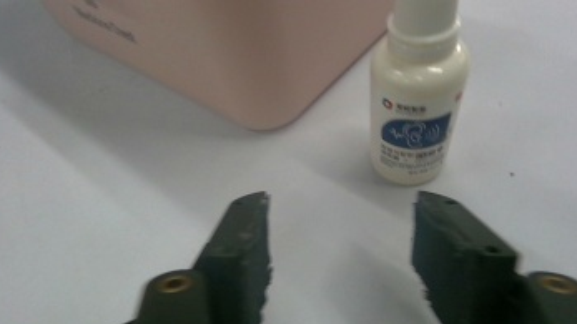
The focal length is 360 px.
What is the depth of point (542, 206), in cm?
13.5
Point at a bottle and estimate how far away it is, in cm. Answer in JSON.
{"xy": [418, 107], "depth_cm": 11.1}
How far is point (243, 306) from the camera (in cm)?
7.1
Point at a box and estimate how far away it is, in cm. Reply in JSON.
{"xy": [233, 57], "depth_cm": 13.6}
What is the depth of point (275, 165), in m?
0.163
